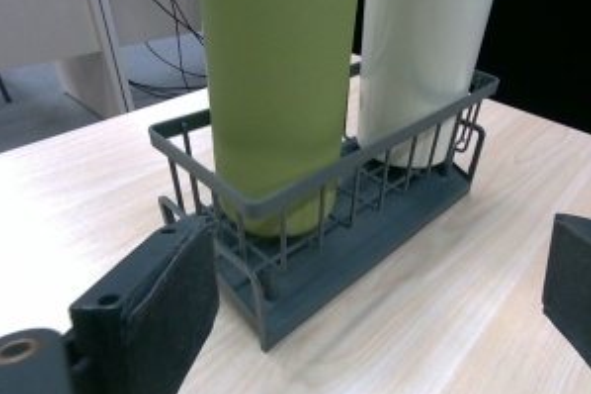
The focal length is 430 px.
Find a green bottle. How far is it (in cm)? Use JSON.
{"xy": [279, 12], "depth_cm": 16.8}
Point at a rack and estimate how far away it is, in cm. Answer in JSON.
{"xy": [273, 274], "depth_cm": 23.8}
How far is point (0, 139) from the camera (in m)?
1.593
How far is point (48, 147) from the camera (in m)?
0.395
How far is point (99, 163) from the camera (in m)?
0.379
